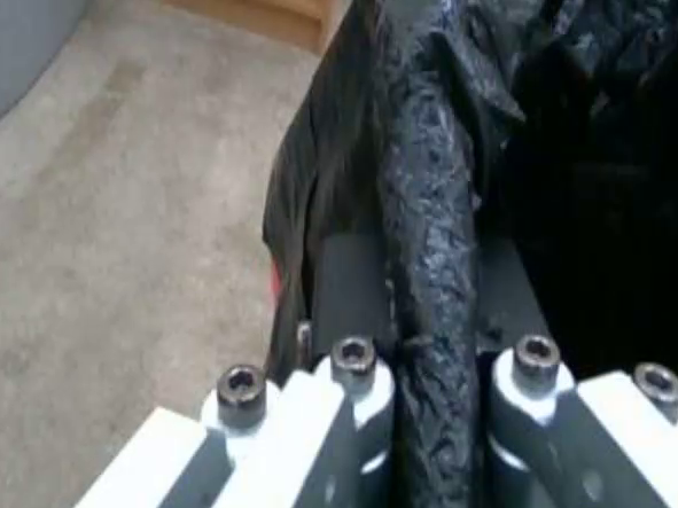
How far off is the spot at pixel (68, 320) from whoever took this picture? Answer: About 56.7 cm.
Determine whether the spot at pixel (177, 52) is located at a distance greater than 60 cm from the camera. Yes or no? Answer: Yes.
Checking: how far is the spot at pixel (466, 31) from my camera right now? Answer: About 12.0 cm.
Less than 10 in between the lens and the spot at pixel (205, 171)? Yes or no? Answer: No.
